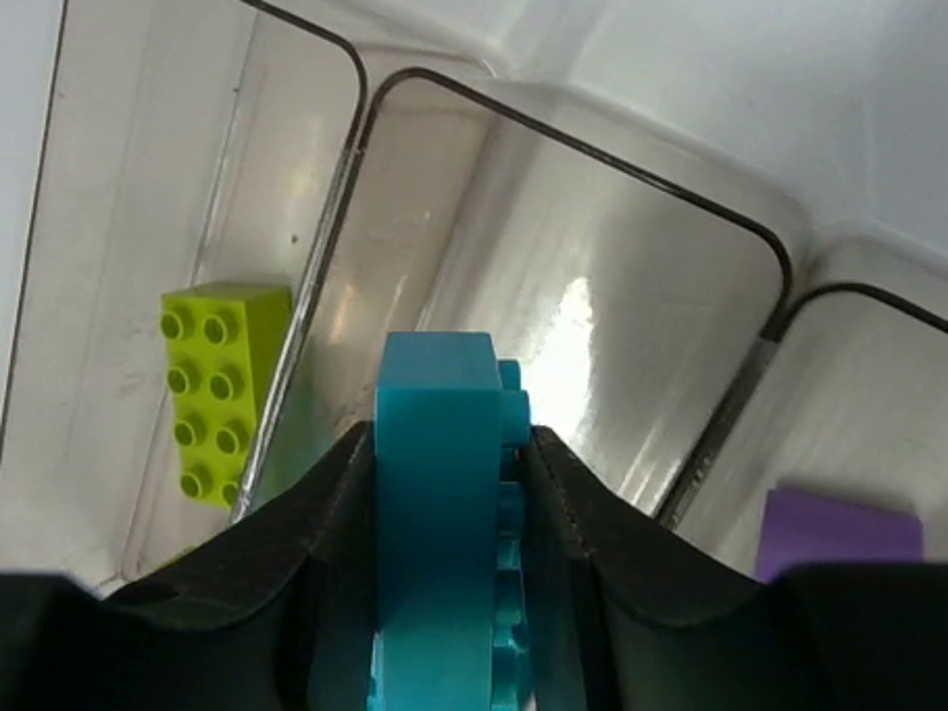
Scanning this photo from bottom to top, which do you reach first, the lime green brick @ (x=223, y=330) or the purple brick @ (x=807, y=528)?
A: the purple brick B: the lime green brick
A

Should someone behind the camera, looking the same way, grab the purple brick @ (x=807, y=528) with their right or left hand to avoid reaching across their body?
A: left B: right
B

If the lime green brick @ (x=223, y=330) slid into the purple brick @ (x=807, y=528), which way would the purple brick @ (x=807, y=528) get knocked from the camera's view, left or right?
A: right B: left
A

